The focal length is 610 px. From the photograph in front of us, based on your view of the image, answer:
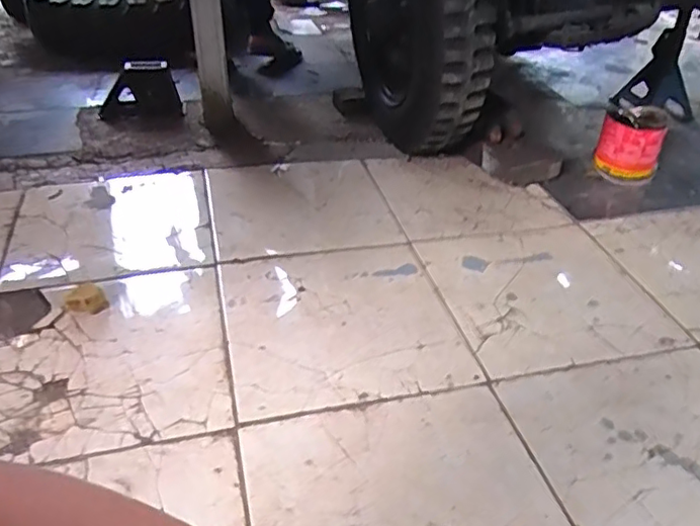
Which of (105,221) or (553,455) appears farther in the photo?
(105,221)

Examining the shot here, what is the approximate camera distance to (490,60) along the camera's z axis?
1.289 metres

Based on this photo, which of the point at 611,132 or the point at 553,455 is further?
the point at 611,132

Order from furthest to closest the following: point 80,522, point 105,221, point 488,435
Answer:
point 105,221, point 488,435, point 80,522

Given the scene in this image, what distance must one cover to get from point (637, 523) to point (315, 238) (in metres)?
0.783

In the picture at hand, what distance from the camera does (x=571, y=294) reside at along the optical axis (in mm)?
1149

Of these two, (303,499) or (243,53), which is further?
(243,53)

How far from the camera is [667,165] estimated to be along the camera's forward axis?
1575mm

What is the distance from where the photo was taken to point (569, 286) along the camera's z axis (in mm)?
1160

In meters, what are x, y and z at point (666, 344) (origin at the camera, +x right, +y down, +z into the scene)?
(0.556, 0.143, 1.069)

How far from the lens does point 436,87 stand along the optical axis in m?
1.335

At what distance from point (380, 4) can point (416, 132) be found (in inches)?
12.20

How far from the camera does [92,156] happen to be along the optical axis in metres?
1.565

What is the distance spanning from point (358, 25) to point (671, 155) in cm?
93.0

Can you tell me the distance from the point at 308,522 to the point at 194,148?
1.094m

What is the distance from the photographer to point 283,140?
1.654 m

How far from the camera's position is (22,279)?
119.7cm

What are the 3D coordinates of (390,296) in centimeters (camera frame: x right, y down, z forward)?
(7.7, 6.4, 114.7)

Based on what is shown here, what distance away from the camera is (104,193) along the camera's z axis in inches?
54.60

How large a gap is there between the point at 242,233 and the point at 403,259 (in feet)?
1.123

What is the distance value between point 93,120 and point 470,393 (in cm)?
129.4

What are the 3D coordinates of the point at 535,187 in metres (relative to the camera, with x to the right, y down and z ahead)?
(0.456, -0.185, 1.494)

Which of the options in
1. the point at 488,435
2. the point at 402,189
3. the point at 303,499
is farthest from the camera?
the point at 402,189
